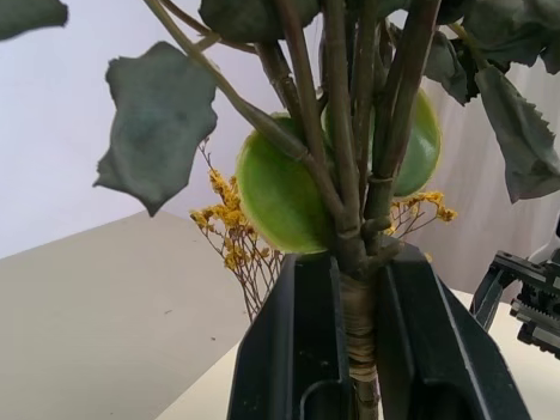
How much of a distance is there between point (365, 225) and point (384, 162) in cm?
1.2

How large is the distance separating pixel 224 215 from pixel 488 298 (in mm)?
182

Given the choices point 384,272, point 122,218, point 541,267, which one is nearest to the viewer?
point 384,272

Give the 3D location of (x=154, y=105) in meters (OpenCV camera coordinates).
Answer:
(-0.023, -0.020, 0.089)

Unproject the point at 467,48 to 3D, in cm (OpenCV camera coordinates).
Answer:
(5.3, -4.6, 13.0)

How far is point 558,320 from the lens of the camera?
0.297 meters

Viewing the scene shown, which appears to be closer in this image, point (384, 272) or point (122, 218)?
point (384, 272)

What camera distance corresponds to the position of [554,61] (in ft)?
0.392

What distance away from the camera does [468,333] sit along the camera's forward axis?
2.63 inches

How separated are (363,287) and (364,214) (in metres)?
0.014

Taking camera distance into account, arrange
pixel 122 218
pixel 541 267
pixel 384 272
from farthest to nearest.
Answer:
1. pixel 122 218
2. pixel 541 267
3. pixel 384 272

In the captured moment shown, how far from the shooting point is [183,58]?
0.297 ft

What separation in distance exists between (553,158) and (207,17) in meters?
0.101

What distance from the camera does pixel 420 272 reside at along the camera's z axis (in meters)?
0.080

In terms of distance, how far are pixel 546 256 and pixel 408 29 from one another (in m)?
0.286

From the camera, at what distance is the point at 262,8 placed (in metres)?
0.074

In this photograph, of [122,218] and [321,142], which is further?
[122,218]

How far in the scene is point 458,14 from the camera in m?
0.104

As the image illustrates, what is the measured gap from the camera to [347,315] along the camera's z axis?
0.087m

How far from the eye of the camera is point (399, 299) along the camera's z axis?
0.241 ft

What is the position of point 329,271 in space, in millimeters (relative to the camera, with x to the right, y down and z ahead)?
(9, 11, 82)

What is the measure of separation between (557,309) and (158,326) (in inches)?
17.32

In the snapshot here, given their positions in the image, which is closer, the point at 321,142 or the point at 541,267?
the point at 321,142
